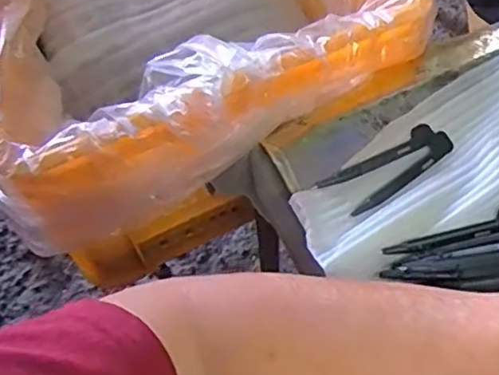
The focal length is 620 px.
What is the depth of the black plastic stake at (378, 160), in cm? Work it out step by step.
Opposite edges: (320, 189), (431, 127)
Real size ≈ 9.1 cm
Size in pixels = √((431 - 320)² + (189 - 127)²) = 127 px
Depth = focal length × real size / size in pixels = 620 × 9.1 / 127 = 44.4 cm
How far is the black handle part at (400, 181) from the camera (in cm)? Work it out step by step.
Opposite edges: (356, 217), (445, 132)
Real size ≈ 8.6 cm
Size in pixels = √((445 - 356)² + (217 - 132)²) = 123 px
Depth = focal length × real size / size in pixels = 620 × 8.6 / 123 = 43.3 cm
